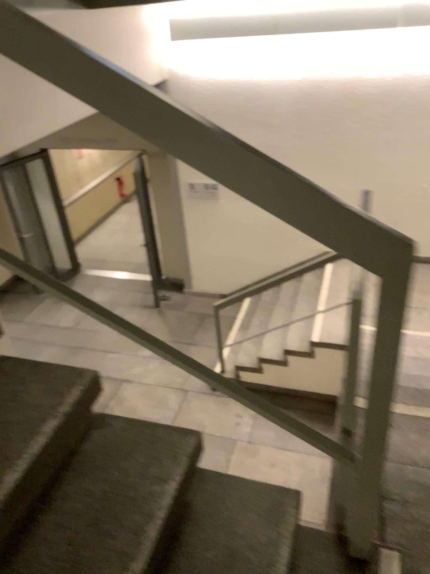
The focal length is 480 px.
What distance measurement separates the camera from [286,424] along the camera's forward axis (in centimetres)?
113

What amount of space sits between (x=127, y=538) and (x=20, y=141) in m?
3.11

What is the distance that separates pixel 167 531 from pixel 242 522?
0.63 feet

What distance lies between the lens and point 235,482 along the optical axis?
1351mm

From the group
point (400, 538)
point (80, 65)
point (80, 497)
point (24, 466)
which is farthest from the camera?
point (400, 538)

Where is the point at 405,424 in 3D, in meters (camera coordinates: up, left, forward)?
(-0.58, -0.77, 1.93)

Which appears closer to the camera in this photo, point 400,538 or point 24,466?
point 24,466

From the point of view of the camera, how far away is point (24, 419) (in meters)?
1.20

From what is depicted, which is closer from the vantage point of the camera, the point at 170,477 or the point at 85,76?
the point at 85,76

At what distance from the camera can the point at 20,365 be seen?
4.58 ft

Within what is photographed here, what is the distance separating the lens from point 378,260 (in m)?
0.84

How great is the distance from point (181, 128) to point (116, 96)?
12 cm

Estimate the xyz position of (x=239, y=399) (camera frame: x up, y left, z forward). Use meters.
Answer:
(-0.29, -0.06, 1.17)

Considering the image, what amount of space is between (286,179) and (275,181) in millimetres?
19

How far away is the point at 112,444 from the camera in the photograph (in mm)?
1321

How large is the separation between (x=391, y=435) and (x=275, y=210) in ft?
4.60

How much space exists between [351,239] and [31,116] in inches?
130

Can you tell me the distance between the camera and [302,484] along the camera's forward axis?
429 centimetres

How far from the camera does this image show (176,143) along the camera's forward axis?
2.77ft

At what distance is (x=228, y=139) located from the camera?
0.82 meters

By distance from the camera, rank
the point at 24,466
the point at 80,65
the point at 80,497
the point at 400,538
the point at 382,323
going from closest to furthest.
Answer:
1. the point at 80,65
2. the point at 382,323
3. the point at 24,466
4. the point at 80,497
5. the point at 400,538

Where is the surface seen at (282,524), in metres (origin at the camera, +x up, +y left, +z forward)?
(-0.64, -0.18, 1.25)
